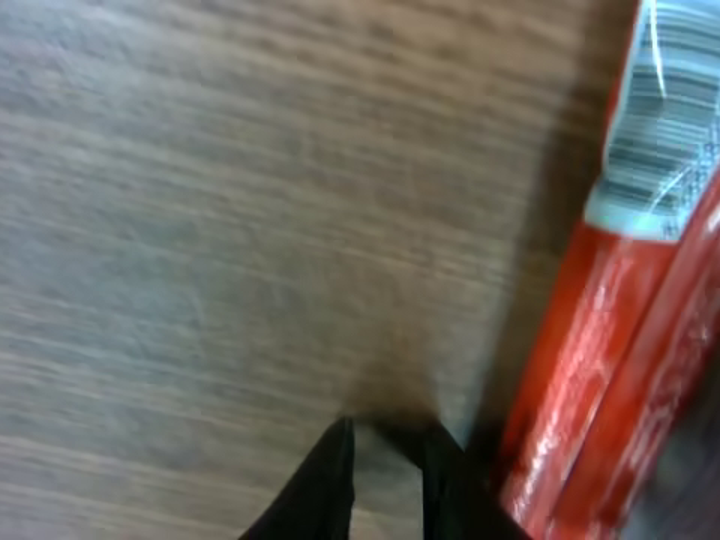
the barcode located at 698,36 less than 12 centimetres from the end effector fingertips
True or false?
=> True
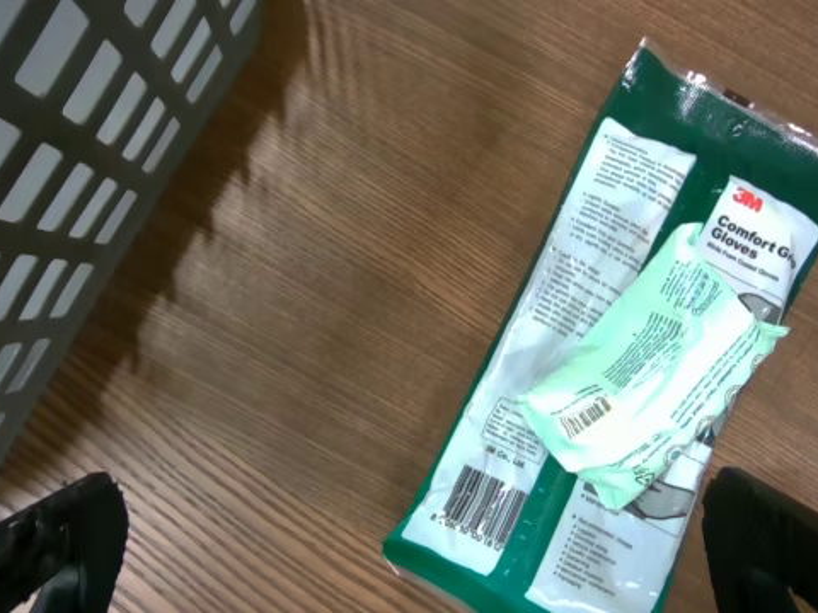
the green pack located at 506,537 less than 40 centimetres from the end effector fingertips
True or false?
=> True
